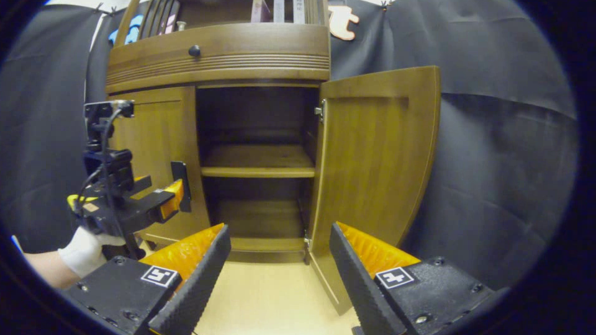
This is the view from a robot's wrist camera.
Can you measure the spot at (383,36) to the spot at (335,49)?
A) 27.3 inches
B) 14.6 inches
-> B) 14.6 inches
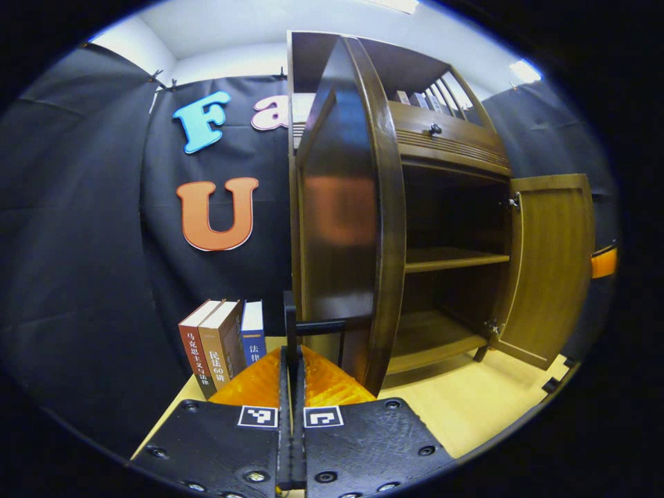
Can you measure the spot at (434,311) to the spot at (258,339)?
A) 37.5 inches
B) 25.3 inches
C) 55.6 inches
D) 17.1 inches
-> B) 25.3 inches
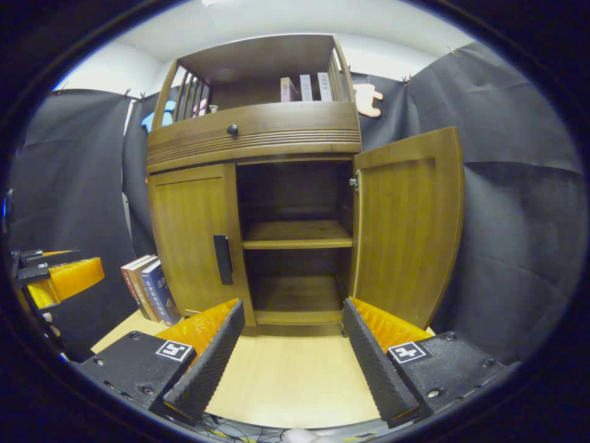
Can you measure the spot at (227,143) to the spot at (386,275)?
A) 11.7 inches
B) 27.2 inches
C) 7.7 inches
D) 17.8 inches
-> D) 17.8 inches
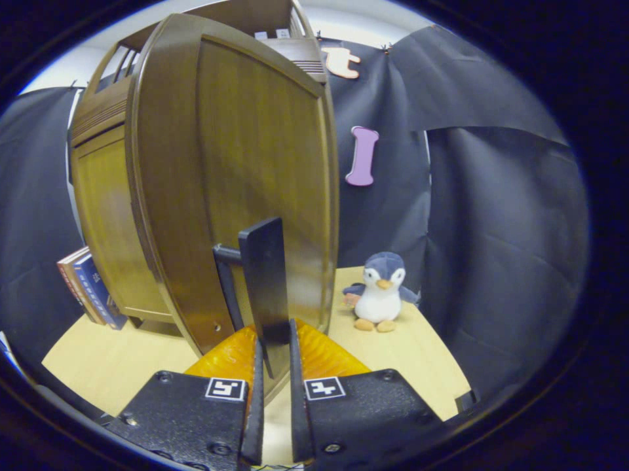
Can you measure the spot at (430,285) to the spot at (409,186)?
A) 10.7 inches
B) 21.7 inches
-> B) 21.7 inches
